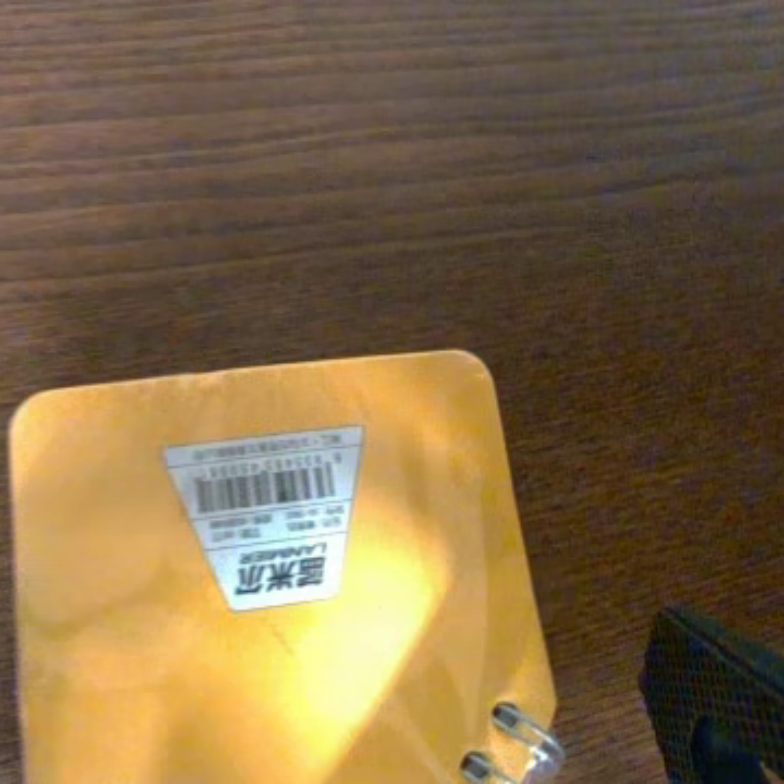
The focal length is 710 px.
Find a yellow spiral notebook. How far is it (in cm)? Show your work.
Location: (279, 634)
Edge pixels: (17, 585), (526, 564)
Size in pixels = sqrt((526 - 17)^2 + (585 - 564)^2) = 509 px
True size: about 7.9 cm
Distance from the camera = focal length * true size / size in pixels = 710 * 7.9 / 509 = 11.0 cm
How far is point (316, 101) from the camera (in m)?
0.145
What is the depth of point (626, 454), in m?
0.135
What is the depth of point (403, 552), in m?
0.111
